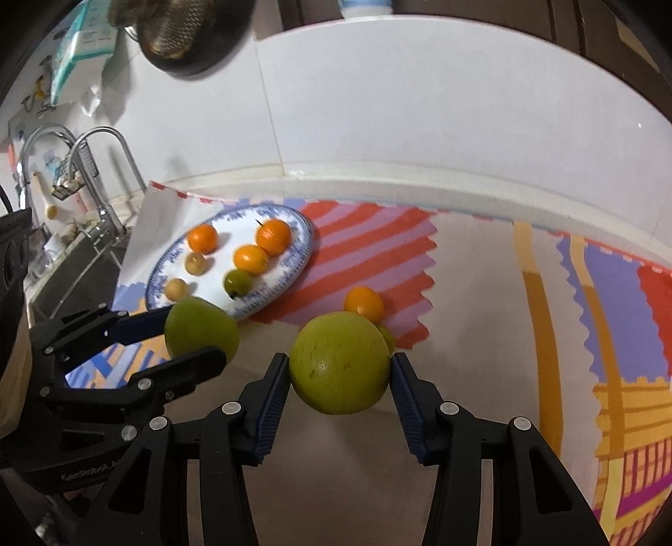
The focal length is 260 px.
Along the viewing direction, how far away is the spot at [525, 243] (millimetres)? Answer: 243 mm
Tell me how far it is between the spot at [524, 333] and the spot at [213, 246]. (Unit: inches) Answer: 13.7 in
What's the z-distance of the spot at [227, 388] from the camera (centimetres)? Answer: 17.9 cm
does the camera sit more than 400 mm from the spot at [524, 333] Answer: no
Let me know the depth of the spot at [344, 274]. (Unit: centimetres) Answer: 24.8 cm
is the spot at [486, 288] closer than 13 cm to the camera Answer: no
